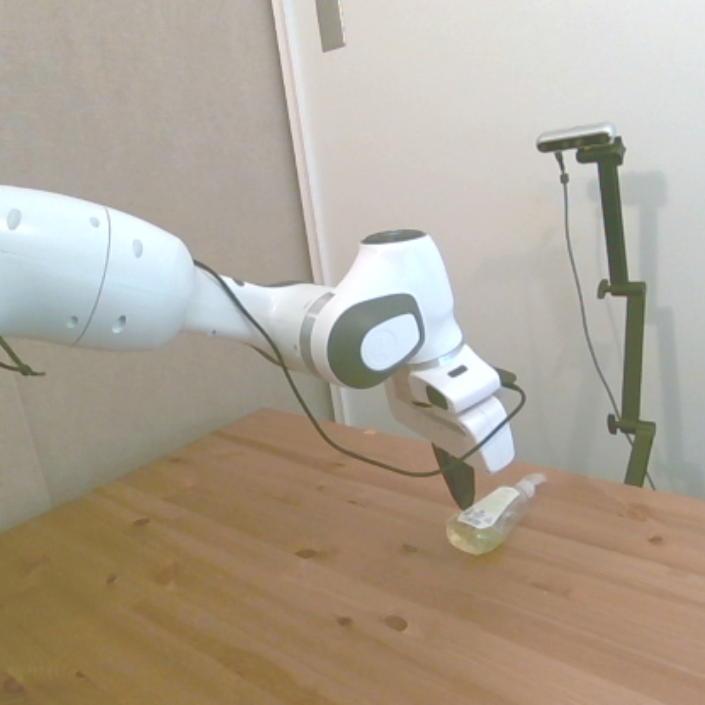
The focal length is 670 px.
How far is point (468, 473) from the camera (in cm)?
77.6
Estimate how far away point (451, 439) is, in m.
0.725
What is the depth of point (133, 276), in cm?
47.0
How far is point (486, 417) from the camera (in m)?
0.668
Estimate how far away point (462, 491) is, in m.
0.784
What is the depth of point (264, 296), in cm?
68.5
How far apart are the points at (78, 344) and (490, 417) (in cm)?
38.9
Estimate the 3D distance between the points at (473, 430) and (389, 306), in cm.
15.3
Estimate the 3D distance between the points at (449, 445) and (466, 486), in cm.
7.8
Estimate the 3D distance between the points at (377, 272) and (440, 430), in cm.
20.7
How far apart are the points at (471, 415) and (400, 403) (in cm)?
15.7
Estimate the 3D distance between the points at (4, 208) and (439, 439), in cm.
49.4
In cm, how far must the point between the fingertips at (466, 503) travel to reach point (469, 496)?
1.8
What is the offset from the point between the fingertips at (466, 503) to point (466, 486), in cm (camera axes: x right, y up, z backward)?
-0.4, 2.6, 2.4
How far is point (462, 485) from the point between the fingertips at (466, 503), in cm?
4.1
